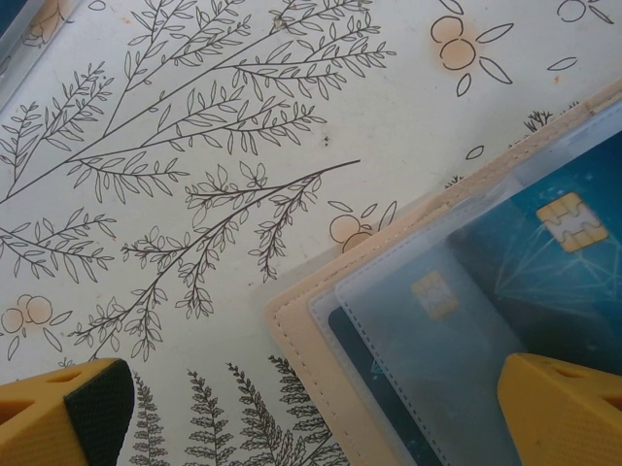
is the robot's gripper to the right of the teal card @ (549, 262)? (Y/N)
N
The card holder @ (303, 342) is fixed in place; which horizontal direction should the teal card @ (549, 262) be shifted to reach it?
left
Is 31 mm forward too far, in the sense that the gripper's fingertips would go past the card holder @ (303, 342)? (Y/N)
Y
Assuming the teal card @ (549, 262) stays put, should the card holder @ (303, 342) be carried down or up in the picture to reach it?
up
